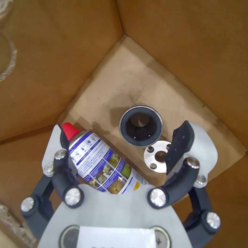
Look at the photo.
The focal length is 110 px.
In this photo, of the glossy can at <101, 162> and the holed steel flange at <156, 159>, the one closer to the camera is the glossy can.
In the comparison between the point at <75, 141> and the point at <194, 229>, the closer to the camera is the point at <194, 229>.
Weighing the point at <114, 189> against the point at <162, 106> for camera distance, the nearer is the point at <114, 189>.
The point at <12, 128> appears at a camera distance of 13.2 cm.
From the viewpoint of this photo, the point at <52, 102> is 16.4 cm away.
